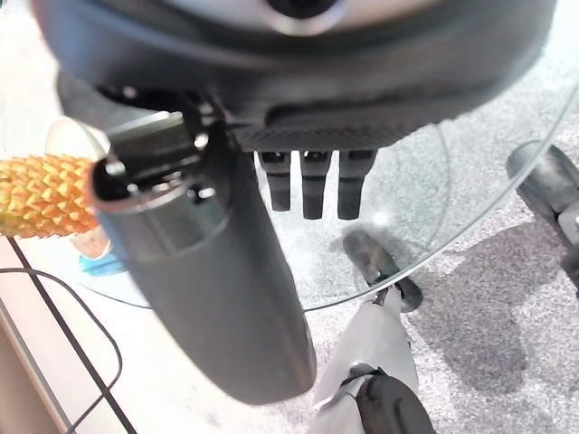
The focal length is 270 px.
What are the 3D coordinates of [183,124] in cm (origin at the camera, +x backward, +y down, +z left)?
(-4.9, -1.8, 1.9)

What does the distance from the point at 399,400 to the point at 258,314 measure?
246 mm

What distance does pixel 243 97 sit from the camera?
0.049 metres

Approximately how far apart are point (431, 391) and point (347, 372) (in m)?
0.435

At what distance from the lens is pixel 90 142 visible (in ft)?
0.955

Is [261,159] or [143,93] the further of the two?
[261,159]

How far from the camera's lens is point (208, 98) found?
0.163ft

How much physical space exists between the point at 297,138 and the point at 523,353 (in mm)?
633

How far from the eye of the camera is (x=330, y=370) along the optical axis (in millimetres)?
281

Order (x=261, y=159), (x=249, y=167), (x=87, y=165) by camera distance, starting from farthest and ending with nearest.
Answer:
1. (x=87, y=165)
2. (x=261, y=159)
3. (x=249, y=167)

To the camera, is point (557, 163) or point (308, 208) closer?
point (308, 208)

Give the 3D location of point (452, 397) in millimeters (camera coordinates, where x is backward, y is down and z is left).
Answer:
(-544, 346, -330)

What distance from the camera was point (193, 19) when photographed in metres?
0.039

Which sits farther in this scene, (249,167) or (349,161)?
(349,161)

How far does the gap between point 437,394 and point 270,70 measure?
707 mm

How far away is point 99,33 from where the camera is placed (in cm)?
4.0

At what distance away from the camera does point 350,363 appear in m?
0.271

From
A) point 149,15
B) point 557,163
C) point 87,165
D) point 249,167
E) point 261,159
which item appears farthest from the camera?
point 557,163

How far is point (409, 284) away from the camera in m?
0.529

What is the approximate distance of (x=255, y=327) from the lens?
63 millimetres

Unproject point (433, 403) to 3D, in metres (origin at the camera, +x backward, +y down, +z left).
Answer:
(-0.564, 0.372, -0.302)

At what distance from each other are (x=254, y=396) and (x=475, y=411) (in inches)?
26.28

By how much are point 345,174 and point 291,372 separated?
0.101 meters
